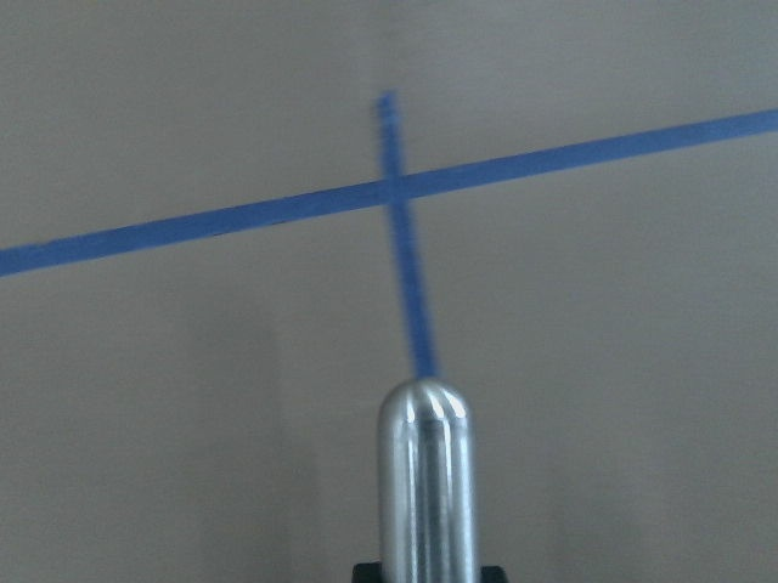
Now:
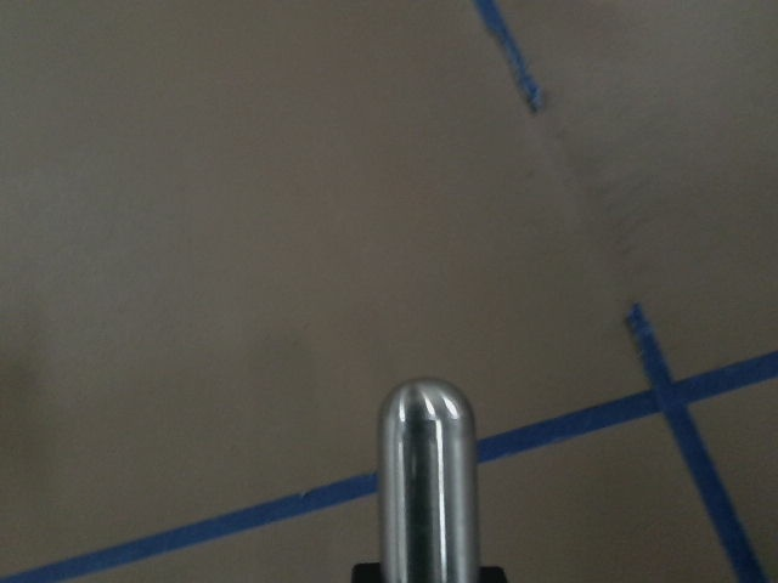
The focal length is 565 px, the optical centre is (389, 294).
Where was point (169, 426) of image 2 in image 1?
out of view
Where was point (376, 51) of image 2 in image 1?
out of view
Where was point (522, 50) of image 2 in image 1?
out of view
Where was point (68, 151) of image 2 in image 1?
out of view
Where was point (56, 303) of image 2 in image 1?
out of view
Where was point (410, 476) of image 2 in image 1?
moved
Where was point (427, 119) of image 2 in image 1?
out of view
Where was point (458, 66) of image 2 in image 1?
out of view
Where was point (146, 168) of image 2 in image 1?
out of view
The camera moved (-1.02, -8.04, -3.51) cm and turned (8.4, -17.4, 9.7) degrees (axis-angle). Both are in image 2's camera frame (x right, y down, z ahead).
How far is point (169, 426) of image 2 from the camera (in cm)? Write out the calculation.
Match in image 1: out of view, so can't triangulate
Depth by eye ≈ 28.3 cm
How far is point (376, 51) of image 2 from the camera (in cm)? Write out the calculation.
Match in image 1: out of view, so can't triangulate
Depth by eye ≈ 30.1 cm
